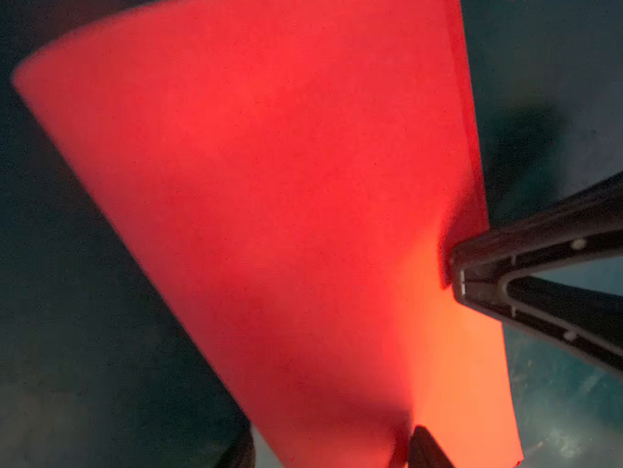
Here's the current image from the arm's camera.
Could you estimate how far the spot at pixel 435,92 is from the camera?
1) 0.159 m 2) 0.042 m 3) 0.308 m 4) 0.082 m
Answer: 4) 0.082 m
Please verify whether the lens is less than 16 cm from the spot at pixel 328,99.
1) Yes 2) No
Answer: 1) Yes
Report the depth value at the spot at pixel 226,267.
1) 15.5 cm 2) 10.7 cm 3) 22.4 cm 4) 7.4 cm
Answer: 4) 7.4 cm
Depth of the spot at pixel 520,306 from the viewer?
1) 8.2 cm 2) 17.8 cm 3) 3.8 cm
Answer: 1) 8.2 cm
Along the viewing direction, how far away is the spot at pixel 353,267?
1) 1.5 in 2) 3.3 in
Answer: 2) 3.3 in
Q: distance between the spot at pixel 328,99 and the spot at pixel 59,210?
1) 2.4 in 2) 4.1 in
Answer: 1) 2.4 in
